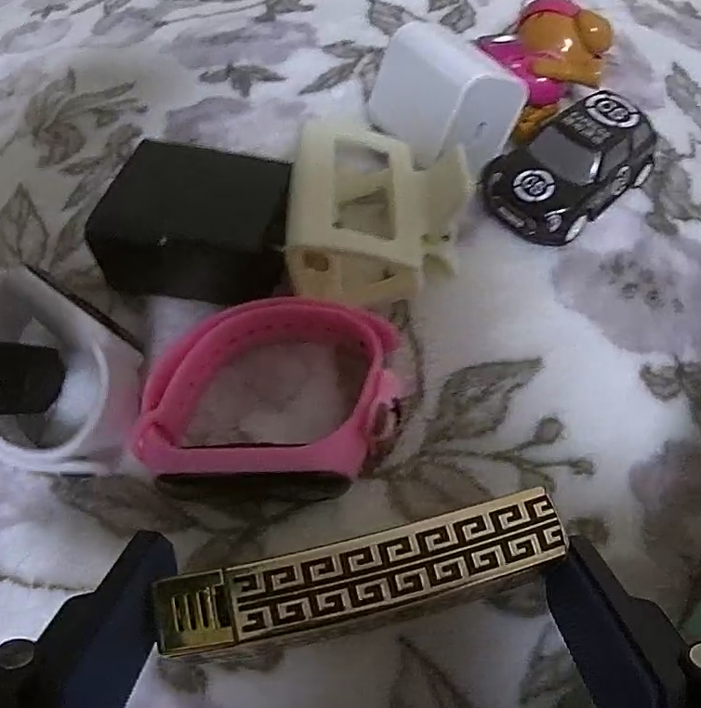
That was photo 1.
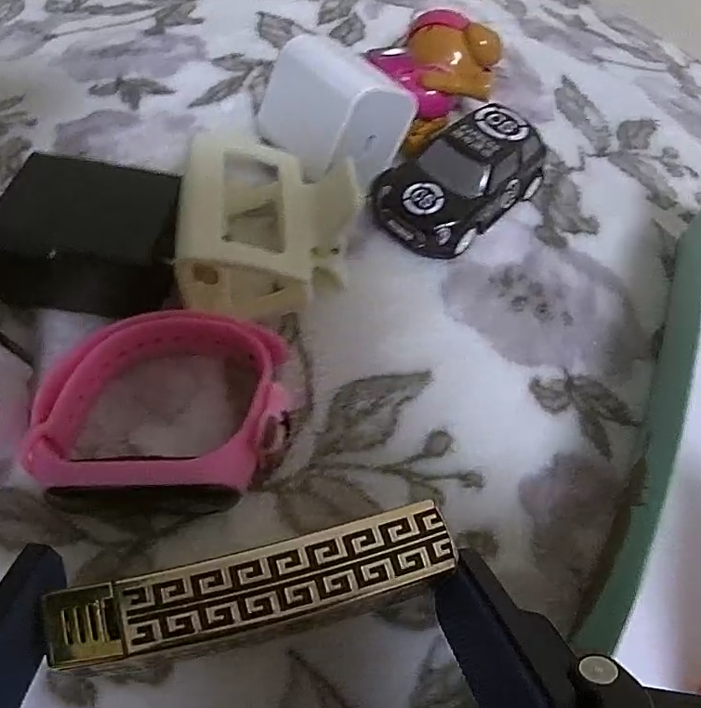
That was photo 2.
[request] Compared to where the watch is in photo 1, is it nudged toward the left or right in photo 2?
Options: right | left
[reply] left
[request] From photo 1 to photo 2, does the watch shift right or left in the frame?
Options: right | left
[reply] left
